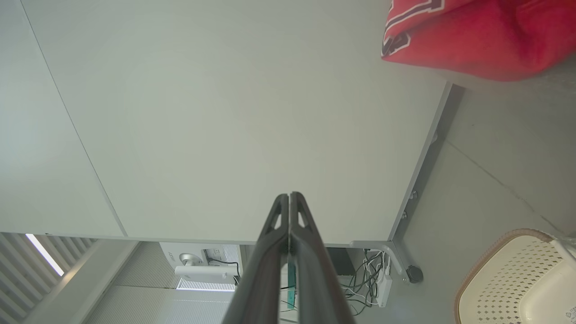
Estimate the distance between the camera and the surface at (x=280, y=175).
A. 0.810 m B. 1.605 m
A

Seen from the camera, which is farther off, the surface at (x=149, y=204) or the surface at (x=162, y=21)?
A. the surface at (x=149, y=204) B. the surface at (x=162, y=21)
A

distance camera the surface at (x=224, y=267)
A. 1.395 m B. 2.202 m
A

Let me know the depth of the surface at (x=368, y=306).
A. 0.698 m B. 0.351 m C. 1.386 m D. 0.177 m
C

Of the surface at (x=458, y=309) and the surface at (x=485, y=194), which sits deeper in the scene?
A. the surface at (x=458, y=309) B. the surface at (x=485, y=194)
B

Compute the norm of the vector from the surface at (x=458, y=309) to the surface at (x=162, y=21).
A. 0.495 m B. 0.994 m C. 0.701 m
B

I need the actual distance from the surface at (x=485, y=194) to the surface at (x=368, y=306), not the on-screen one.
A. 4.379 m B. 1.111 m C. 2.206 m D. 0.560 m
B

